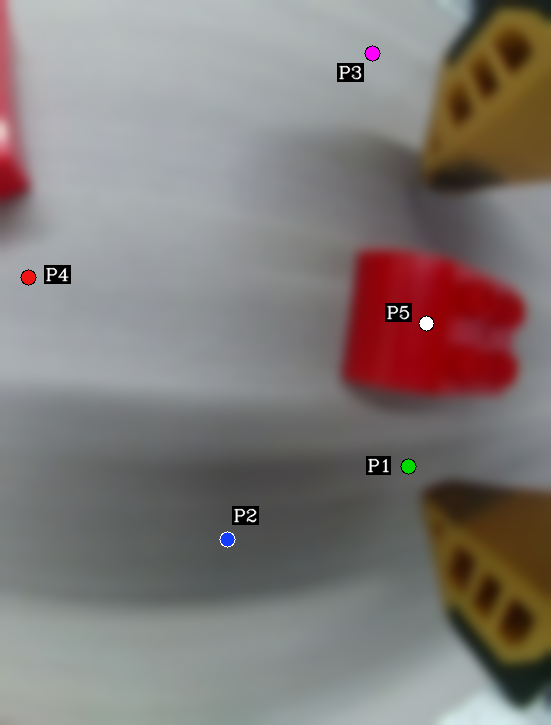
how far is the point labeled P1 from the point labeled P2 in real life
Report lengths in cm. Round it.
6

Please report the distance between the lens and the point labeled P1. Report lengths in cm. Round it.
11

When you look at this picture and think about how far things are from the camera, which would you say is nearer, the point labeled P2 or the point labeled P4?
point labeled P4

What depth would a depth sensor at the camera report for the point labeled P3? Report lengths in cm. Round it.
9

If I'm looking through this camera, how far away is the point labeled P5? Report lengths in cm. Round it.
8

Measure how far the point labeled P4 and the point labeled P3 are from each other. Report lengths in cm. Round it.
11

